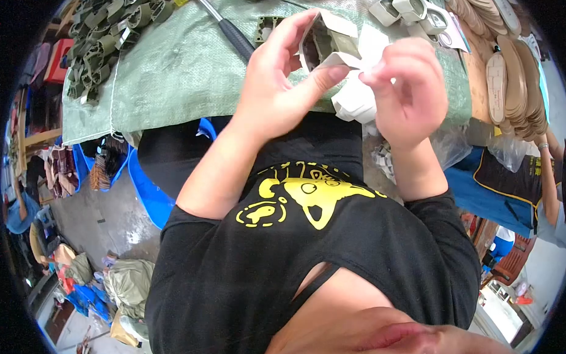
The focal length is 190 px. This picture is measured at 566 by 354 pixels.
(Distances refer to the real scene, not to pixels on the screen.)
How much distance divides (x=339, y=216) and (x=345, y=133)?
27.6 cm

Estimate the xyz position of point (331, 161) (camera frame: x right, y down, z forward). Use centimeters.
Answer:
(11.0, -3.5, 42.2)

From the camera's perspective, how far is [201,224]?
0.237m

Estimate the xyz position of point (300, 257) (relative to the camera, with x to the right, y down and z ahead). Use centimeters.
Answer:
(1.7, 8.2, 18.1)

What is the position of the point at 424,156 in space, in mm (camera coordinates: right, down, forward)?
(191, -30, 202)

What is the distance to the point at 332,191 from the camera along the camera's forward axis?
0.805 feet

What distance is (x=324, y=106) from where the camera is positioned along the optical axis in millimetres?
294

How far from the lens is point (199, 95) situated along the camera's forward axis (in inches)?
10.13

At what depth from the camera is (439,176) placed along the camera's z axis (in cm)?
23.8

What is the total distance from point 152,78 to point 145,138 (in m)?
0.275

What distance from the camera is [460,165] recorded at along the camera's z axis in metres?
0.728

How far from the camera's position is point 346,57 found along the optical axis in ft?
0.363

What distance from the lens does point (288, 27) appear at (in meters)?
0.119

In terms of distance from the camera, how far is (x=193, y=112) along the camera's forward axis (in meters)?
0.271
